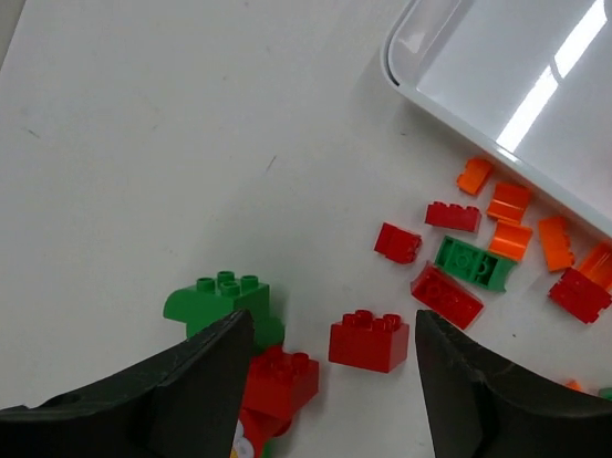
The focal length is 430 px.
Question: To get the green lego located at [458, 259] sliding toward the green brick located at [203, 303], which side of it do I hit, left or right, camera view?
Answer: right

Question: Pushing it away from the image centre, which direction does the green brick located at [203, 303] go: right or left?
Answer: left

